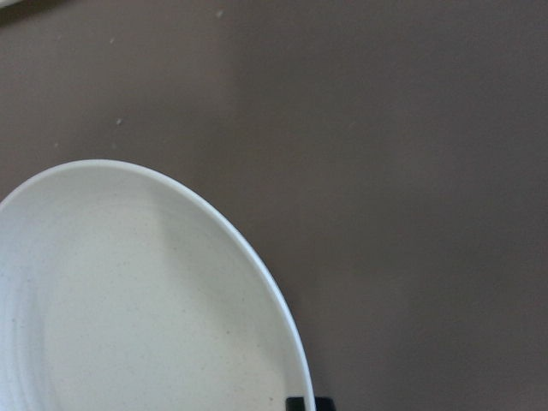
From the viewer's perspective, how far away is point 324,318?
0.738 feet

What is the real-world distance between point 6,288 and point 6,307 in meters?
0.011

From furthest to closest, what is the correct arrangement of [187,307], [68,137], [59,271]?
[68,137] → [59,271] → [187,307]

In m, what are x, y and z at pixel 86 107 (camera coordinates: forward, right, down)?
(0.264, -0.126, -0.065)

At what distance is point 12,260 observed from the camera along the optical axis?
0.687ft

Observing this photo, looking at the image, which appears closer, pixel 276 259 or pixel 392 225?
pixel 392 225

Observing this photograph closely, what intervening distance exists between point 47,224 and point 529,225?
233mm

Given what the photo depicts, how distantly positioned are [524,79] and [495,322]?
0.377ft

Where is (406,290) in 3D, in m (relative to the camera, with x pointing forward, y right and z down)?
(0.207, 0.068, 0.045)

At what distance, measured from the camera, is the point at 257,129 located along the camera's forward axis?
0.730 feet

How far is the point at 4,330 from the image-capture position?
8.63 inches

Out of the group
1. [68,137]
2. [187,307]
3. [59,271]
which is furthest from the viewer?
[68,137]

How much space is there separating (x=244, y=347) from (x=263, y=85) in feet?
0.445

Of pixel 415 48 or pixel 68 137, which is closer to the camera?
pixel 415 48

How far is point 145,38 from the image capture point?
24.0cm

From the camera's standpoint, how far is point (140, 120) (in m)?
0.250

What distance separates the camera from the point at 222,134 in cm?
23.1

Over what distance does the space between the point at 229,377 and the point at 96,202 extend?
0.103 metres

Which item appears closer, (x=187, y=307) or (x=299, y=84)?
(x=187, y=307)

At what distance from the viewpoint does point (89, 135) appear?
0.877ft

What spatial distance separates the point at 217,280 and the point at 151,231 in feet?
0.130

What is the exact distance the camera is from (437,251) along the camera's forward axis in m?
0.198

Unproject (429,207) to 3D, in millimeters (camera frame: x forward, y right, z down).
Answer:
(196, 77, 2)
